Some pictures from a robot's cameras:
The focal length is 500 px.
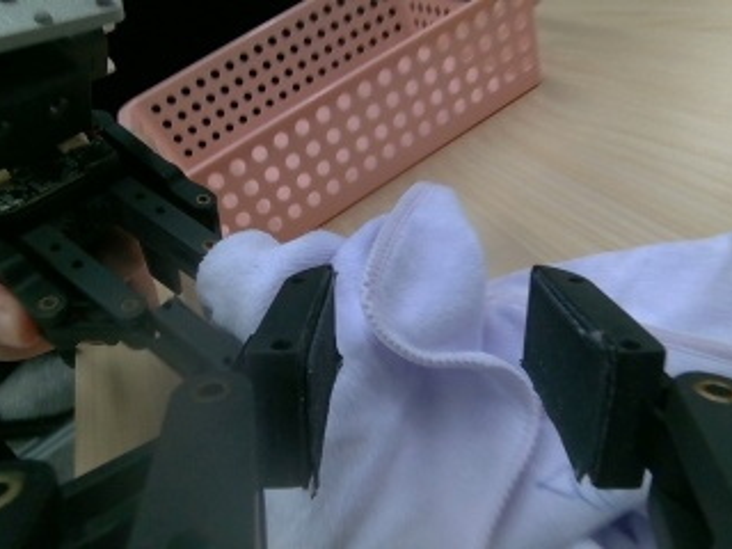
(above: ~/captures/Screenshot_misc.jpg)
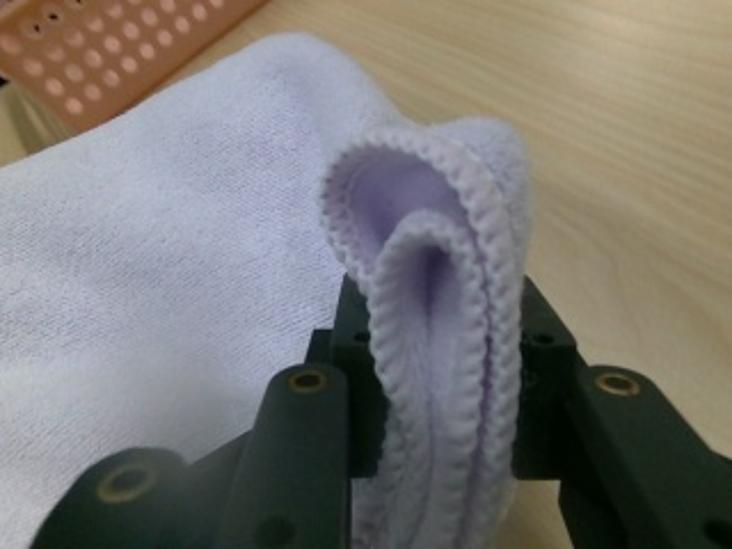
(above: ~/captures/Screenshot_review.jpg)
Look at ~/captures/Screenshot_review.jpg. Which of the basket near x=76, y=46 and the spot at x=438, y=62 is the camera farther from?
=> basket near x=76, y=46
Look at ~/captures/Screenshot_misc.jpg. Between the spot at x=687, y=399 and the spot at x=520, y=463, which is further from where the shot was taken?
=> spot at x=520, y=463
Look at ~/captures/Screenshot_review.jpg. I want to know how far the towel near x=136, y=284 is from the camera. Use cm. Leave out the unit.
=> 16.4
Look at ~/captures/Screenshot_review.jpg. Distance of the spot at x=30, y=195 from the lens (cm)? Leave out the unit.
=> 17.4
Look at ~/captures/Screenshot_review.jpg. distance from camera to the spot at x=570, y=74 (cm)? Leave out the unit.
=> 21.5
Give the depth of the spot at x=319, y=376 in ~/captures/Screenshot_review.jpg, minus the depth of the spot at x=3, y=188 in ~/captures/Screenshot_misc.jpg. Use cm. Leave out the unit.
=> -9.2
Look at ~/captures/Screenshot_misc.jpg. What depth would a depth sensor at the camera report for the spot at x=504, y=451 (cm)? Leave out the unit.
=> 16.6
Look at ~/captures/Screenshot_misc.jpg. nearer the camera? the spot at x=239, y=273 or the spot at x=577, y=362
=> spot at x=577, y=362
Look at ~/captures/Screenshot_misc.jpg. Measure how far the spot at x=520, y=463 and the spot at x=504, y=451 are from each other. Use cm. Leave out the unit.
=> 0.6
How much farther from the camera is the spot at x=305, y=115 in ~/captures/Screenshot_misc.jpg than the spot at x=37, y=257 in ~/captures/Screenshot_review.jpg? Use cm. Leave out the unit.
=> 13.5
